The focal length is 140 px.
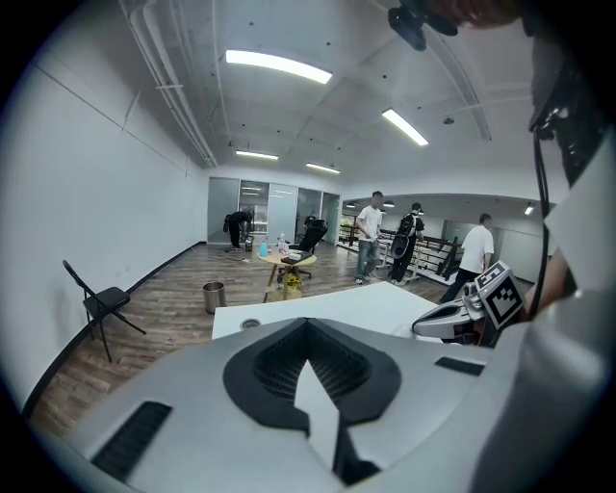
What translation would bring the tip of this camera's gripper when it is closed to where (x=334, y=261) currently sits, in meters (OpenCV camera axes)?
(0.763, 0.340, 3.837)

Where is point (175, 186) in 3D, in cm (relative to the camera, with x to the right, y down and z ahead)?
(-293.0, -136.8, 248.2)

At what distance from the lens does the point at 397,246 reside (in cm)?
263.1

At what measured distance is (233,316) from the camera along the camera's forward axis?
41.5 cm

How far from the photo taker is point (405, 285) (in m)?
2.61

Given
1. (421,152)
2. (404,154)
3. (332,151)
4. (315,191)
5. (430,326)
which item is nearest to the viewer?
(430,326)

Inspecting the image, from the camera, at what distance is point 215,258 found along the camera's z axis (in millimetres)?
3170

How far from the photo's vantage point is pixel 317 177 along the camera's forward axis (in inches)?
218.17

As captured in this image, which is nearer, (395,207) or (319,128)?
(319,128)

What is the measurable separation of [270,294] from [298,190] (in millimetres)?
4762

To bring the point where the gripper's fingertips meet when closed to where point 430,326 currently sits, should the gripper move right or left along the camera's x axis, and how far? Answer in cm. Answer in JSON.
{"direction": "right", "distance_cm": 20.3}

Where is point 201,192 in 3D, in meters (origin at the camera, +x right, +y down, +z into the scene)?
(-3.505, -1.848, 4.110)

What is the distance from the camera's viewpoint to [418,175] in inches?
120.70

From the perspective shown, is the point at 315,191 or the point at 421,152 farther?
the point at 315,191

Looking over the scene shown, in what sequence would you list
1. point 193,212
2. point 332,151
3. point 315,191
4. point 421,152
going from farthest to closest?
point 315,191 → point 332,151 → point 193,212 → point 421,152

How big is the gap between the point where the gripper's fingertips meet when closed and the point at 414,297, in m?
0.79

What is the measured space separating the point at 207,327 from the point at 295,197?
5.08 metres

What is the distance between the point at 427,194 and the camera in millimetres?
3002

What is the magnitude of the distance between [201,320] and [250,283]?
40.05 inches

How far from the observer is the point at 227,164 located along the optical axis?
4284 mm

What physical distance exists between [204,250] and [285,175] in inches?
148.55

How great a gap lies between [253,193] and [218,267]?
3.18 metres

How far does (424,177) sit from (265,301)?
4.47m

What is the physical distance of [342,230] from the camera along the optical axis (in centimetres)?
615.6

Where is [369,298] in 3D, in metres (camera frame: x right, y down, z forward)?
(0.293, 0.238, 0.630)

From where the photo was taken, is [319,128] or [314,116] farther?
[319,128]

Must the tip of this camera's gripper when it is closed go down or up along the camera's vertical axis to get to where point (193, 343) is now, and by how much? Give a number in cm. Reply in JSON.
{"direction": "down", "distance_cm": 78.2}
